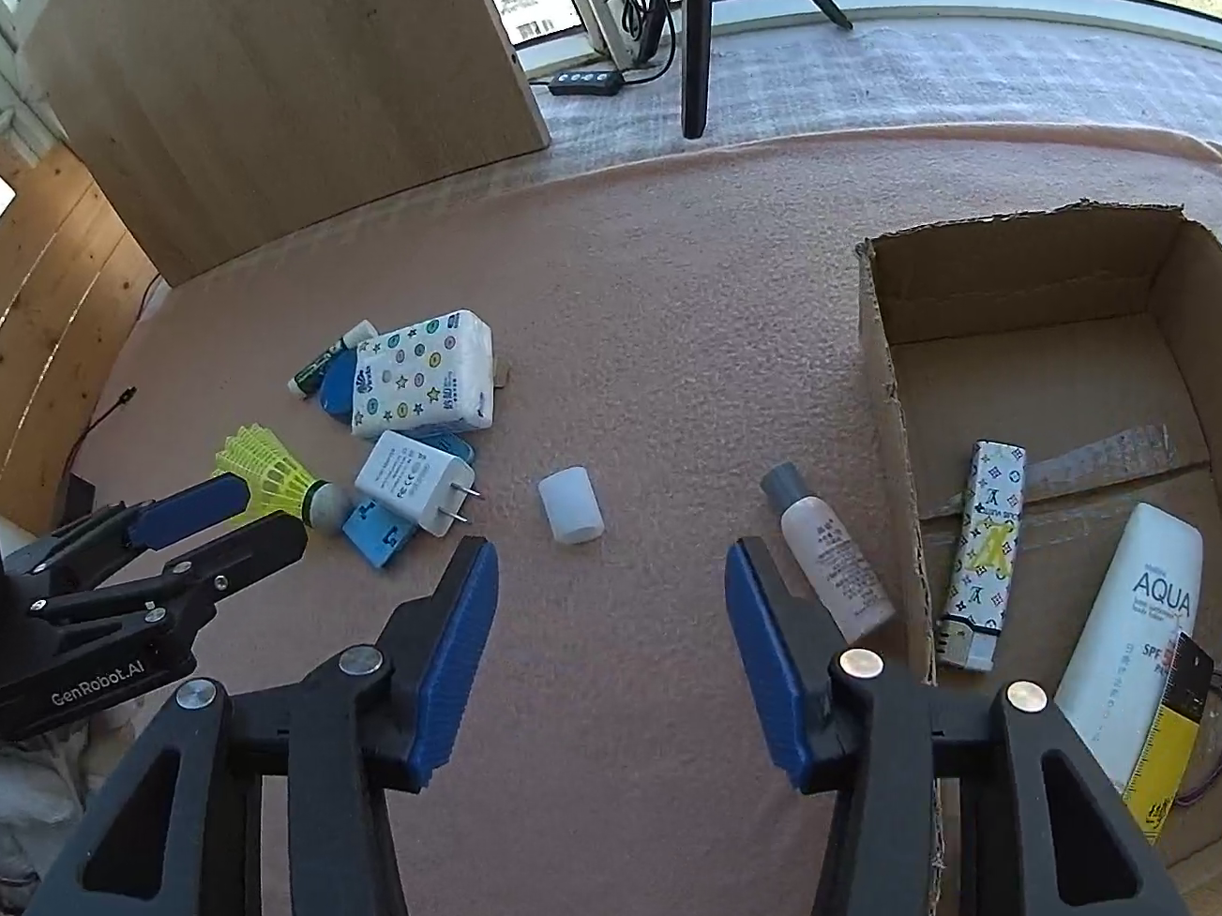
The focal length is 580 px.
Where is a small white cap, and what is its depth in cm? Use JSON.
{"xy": [566, 493], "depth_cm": 23.7}
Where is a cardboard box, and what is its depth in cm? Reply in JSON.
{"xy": [1093, 337], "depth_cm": 19.0}
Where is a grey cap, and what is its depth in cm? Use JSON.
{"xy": [785, 485], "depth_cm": 20.5}
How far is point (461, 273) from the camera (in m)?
0.35
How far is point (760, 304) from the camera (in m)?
0.27
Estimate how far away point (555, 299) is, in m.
0.31
